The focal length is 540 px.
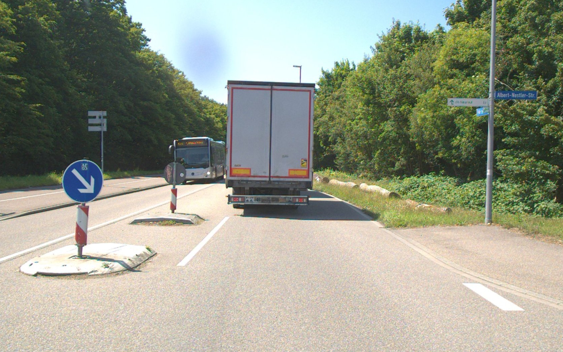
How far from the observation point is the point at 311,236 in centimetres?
1170

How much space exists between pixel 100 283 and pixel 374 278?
11.9ft

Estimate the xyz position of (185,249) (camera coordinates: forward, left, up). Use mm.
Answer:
(9786, 1709, -1249)

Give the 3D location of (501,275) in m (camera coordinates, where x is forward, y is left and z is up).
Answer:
(7.66, -3.15, -1.36)

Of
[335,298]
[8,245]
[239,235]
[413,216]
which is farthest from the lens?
[413,216]

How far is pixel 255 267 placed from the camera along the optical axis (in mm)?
8139

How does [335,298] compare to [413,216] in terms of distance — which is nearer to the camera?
[335,298]

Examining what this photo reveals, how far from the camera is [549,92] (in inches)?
682

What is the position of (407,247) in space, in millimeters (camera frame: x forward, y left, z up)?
(10238, -2393, -1302)

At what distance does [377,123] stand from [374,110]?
18.9 ft

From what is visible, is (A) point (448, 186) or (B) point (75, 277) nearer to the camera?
(B) point (75, 277)

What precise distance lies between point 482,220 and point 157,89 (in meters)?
51.6

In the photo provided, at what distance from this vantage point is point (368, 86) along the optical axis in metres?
38.7

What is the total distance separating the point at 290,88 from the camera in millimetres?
15311

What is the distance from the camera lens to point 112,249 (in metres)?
8.62

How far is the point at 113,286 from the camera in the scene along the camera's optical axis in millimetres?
7383

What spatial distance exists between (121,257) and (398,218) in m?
7.82

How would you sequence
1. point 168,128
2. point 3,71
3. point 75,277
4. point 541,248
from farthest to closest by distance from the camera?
point 168,128, point 3,71, point 541,248, point 75,277

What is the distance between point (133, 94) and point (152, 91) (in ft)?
7.50

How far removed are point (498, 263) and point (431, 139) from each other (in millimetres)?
22932

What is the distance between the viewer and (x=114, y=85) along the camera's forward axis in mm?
53272

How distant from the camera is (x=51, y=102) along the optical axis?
4217cm

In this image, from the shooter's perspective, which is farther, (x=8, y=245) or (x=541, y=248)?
(x=8, y=245)
